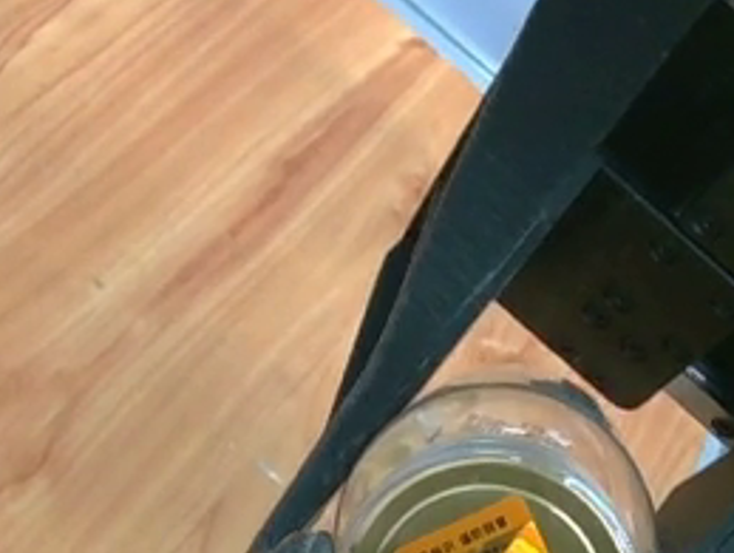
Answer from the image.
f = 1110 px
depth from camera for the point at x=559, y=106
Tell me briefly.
About 6.5 in.
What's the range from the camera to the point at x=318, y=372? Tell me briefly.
Roughly 19.4 in from the viewpoint.
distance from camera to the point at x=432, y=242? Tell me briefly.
It's 6.9 in away.
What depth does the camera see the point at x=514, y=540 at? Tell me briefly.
The camera is 5.2 in from the point at x=514, y=540.
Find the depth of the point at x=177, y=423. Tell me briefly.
Somewhere near 17.7 in.
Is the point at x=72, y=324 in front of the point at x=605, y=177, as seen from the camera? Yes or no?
No
